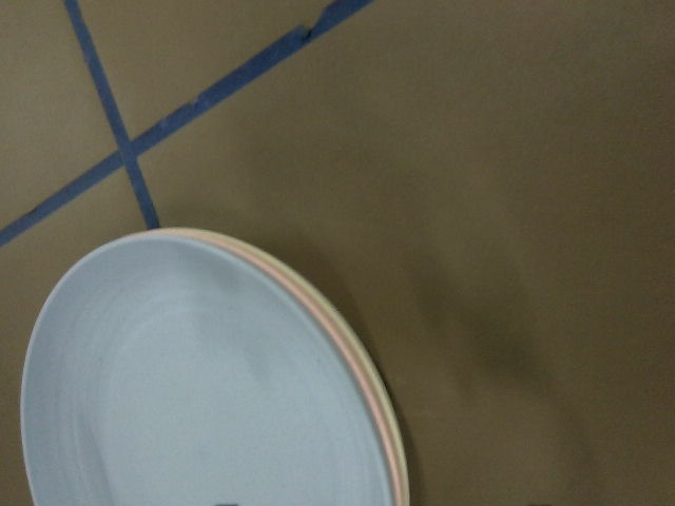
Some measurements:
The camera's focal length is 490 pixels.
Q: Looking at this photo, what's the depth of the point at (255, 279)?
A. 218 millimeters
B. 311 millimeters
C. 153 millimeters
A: A
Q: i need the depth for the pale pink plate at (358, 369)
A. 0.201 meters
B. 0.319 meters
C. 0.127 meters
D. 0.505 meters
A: A
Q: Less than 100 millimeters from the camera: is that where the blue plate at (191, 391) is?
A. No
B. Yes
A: A
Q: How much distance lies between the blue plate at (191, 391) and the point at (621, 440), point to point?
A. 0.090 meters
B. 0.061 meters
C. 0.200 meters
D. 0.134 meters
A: C
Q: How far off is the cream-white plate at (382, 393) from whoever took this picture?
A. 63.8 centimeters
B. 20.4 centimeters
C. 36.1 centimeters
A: B
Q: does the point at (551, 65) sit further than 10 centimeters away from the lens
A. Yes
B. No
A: A
